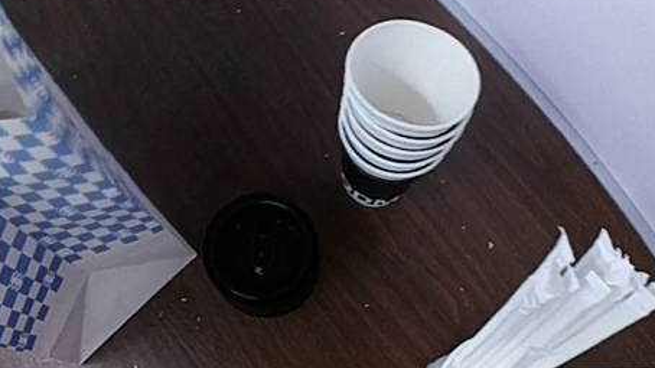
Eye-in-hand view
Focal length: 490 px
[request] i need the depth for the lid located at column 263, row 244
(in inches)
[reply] Approximately 15.1 in
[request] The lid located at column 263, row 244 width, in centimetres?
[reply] Approximately 8.8 cm
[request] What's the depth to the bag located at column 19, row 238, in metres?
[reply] Approximately 0.248 m
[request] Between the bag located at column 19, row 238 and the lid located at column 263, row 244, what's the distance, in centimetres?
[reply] Approximately 18.8 cm
